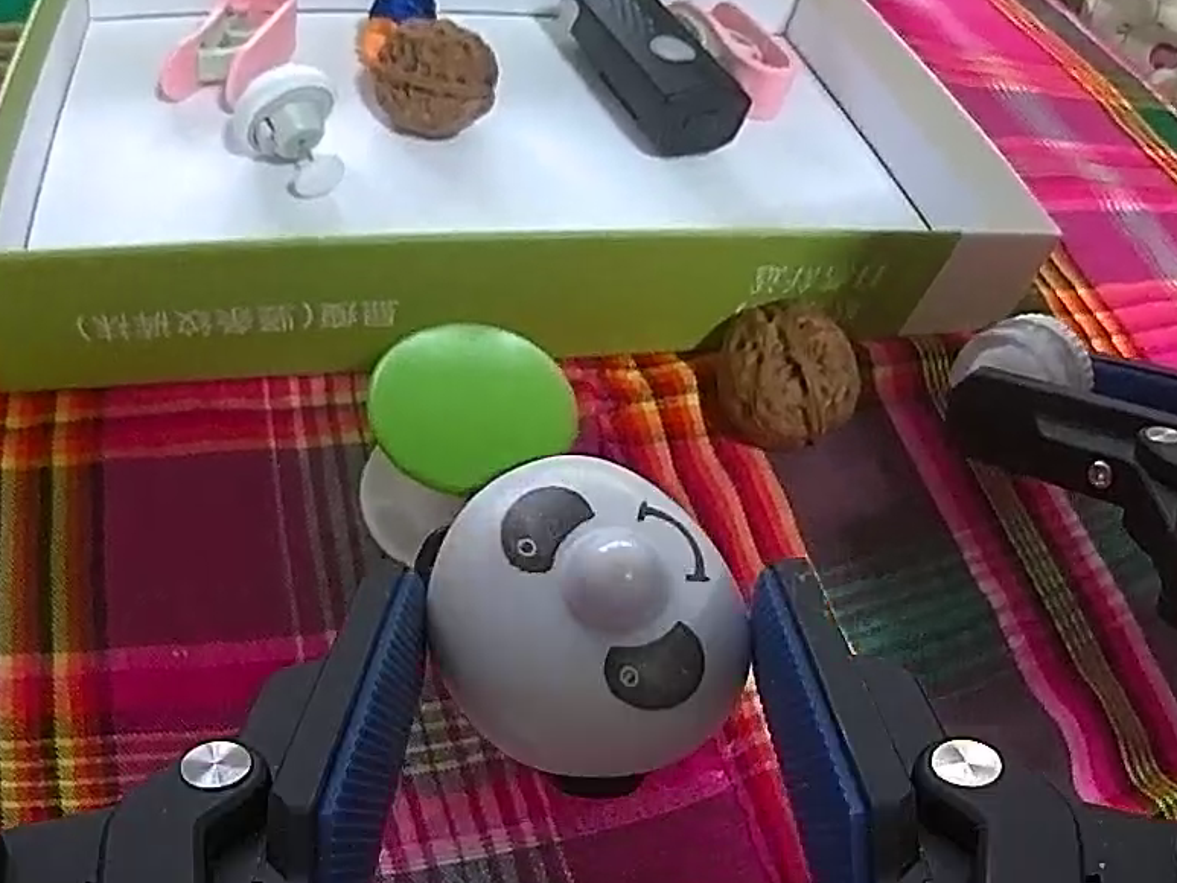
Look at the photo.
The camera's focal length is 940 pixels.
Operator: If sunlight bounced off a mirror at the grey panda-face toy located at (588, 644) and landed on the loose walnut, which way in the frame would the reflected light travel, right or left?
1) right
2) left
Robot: 1
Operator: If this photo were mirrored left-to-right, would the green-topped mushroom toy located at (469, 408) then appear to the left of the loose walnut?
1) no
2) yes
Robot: 1
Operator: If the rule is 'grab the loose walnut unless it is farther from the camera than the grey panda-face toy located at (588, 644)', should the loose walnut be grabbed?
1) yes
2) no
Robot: 2
